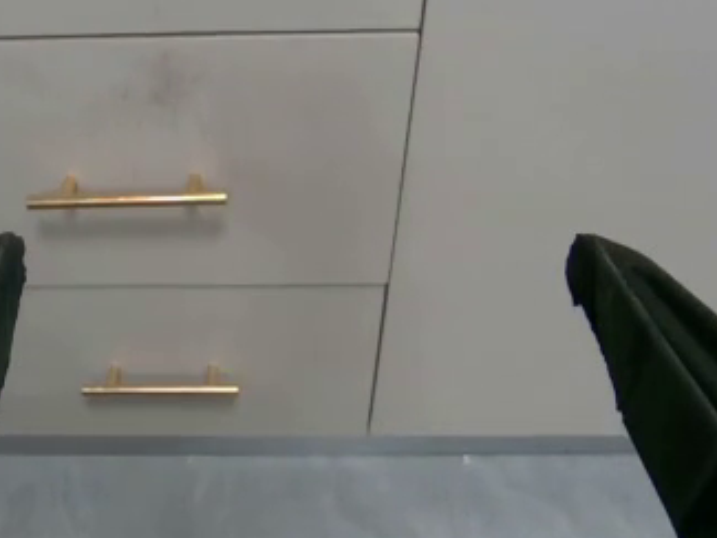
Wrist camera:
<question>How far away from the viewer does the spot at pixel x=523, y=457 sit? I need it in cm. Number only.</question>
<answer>80.4</answer>
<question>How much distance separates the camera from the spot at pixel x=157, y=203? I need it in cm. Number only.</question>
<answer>51.6</answer>
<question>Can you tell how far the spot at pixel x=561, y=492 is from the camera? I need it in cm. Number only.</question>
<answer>77.5</answer>
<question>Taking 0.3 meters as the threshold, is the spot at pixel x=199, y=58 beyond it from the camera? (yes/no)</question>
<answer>Yes</answer>
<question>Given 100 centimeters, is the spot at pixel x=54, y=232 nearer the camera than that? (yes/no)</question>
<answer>Yes</answer>
